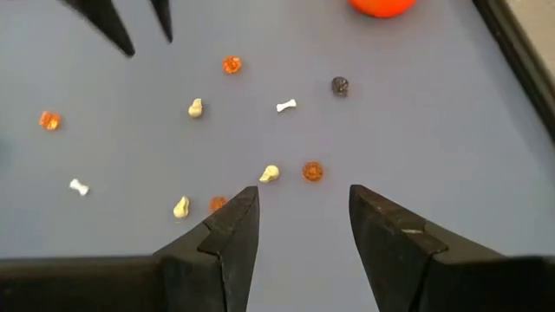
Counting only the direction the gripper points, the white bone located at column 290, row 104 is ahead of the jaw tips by 25 centimetres.
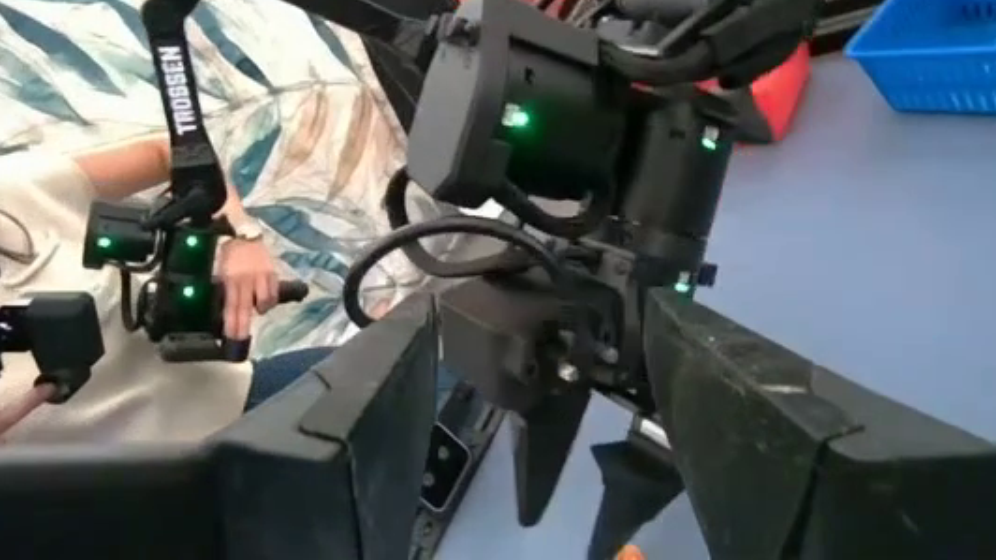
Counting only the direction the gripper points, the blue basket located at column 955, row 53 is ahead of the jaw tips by 26 centimetres.
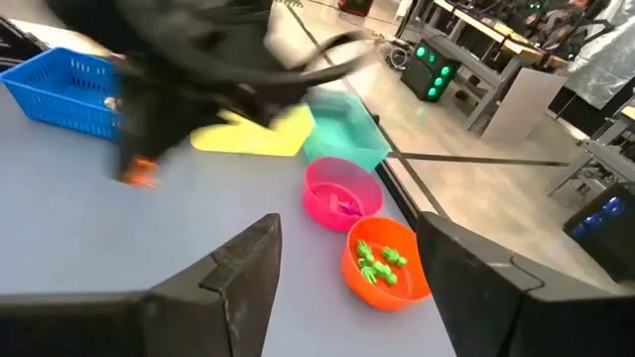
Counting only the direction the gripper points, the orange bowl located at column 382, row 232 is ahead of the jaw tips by 29 centimetres.
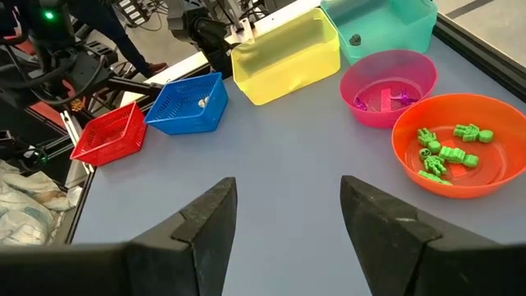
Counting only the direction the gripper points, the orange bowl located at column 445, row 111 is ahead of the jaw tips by 21 centimetres.
